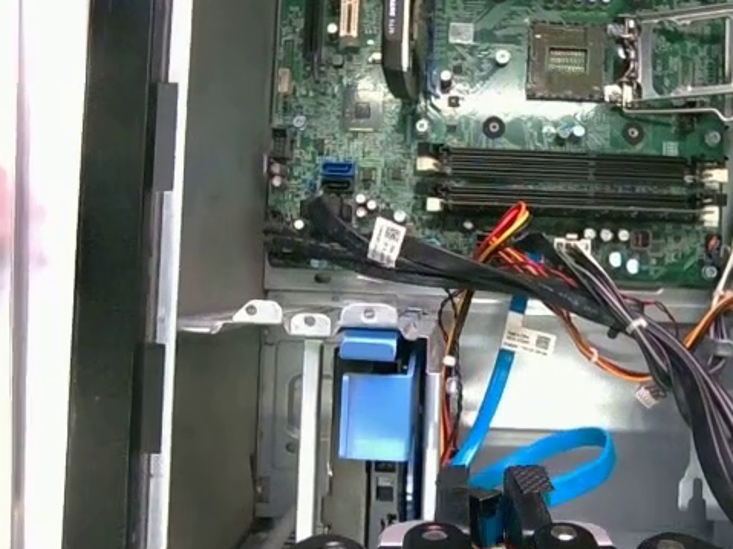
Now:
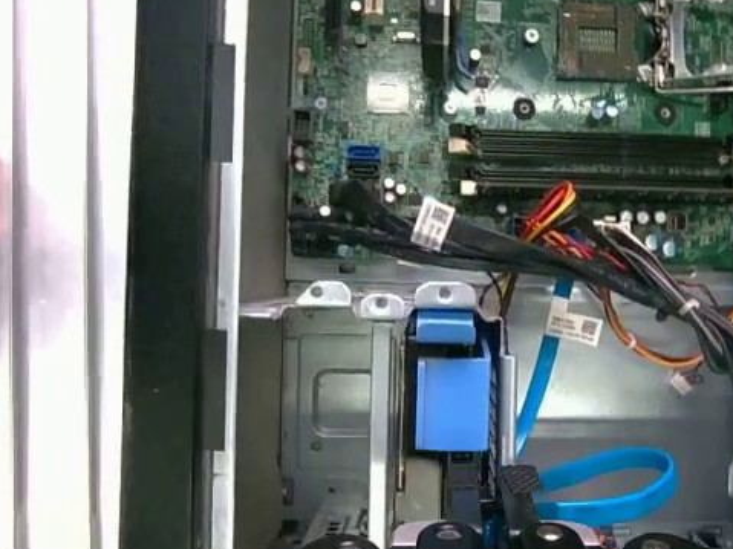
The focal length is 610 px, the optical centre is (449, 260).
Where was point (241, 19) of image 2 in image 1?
[183, 59]
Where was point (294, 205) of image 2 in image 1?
[270, 219]
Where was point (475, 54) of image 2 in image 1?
[445, 75]
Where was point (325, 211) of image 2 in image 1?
[299, 225]
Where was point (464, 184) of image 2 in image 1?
[430, 201]
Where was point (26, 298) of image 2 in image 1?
[26, 301]
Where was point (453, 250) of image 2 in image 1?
[407, 266]
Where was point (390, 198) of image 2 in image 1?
[361, 213]
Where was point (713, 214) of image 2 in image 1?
[679, 232]
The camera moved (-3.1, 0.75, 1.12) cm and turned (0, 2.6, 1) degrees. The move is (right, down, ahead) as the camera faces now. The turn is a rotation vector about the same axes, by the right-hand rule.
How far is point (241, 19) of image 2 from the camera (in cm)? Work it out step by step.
In image 1: (183, 59)
Lens distortion: small
Without the rotation = (183, 59) rotated by (0, -2.6, -1) degrees = (146, 60)
Disparity in x = 146 - 241 = -95 px
Pixels from centre = 146 - 449 = -303 px
Depth = (focal length × move right - pixels from centre × move ahead) / disparity = (610 × (-3.1) - (-303) × 1.12) / (-95) = (-1891 - (-339.36)) / (-95) = -1551.64 / (-95) = 16.3 cm
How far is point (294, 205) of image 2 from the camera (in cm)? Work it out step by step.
In image 1: (270, 219)
Lens distortion: small
Without the rotation = (270, 219) rotated by (0, -2.6, -1) degrees = (239, 222)
Disparity in x = 239 - 294 = -55 px
Pixels from centre = 239 - 449 = -210 px
Depth = (focal length × move right - pixels from centre × move ahead) / disparity = (610 × (-3.1) - (-210) × 1.12) / (-55) = (-1891 - (-235.2)) / (-55) = -1655.8 / (-55) = 30.1 cm
